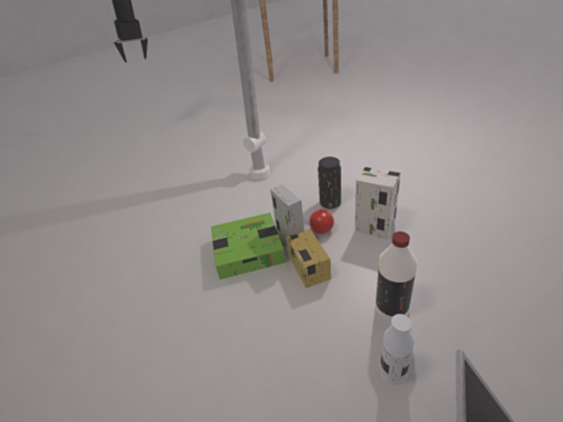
I'm wondering how far the jar near (329, 182) is from the box near (287, 213).
Answer:
About 20.3 cm
The box near (287, 213) or the spot at pixel (413, 201), farther from camera?
Answer:
The spot at pixel (413, 201)
Find the distance between the jar near (329, 182) and the camera.
Answer:
About 96.5 cm
